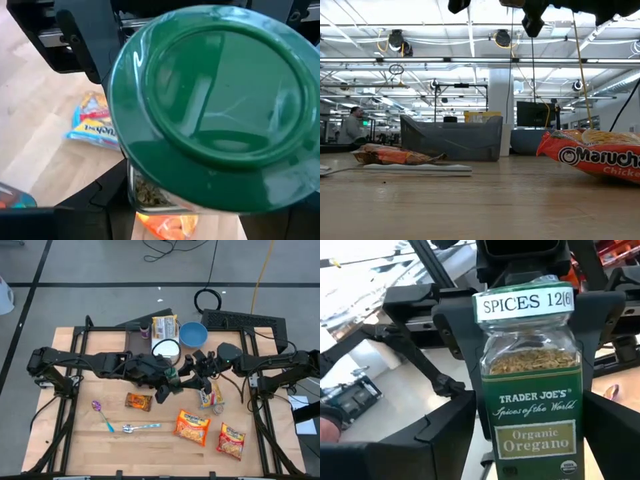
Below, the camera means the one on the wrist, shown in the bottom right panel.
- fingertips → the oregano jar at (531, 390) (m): 0.023
